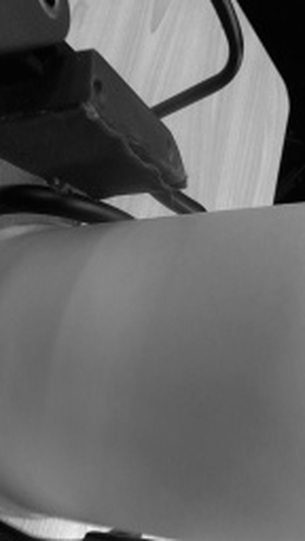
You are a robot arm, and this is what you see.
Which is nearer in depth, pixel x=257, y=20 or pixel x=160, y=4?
pixel x=160, y=4

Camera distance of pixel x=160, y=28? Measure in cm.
~36.5 centimeters

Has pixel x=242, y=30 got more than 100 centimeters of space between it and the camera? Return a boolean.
false

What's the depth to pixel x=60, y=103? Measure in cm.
~6.8 centimeters

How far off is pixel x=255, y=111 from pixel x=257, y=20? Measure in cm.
~88.6 centimeters

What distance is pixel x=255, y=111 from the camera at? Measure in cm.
~46.4 centimeters

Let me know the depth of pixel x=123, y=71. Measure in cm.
~33.1 centimeters

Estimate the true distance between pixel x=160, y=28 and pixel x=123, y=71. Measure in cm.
~6.2 centimeters

